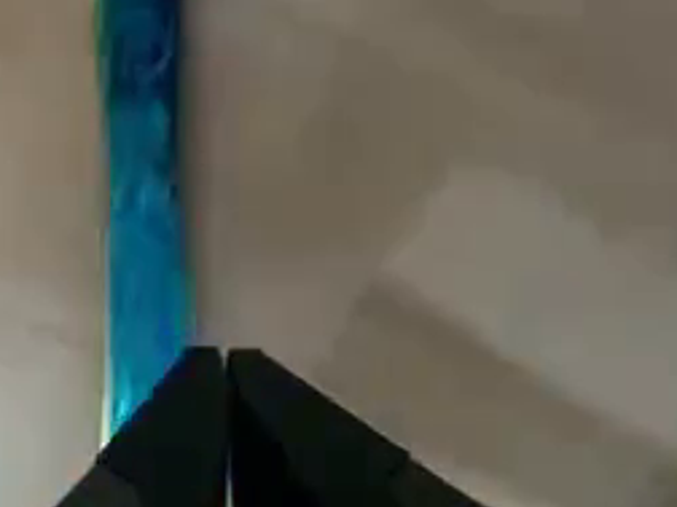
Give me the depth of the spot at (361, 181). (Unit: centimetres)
Close to 12.0 cm.
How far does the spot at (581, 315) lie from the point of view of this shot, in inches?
It's roughly 5.1 in from the lens.
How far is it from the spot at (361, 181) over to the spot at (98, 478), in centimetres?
I'd say 6.3 cm.
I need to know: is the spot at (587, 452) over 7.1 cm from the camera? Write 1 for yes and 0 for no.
1
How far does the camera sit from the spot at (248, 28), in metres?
Close to 0.109 m.
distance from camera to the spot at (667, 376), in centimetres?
Somewhere near 13.6 cm.
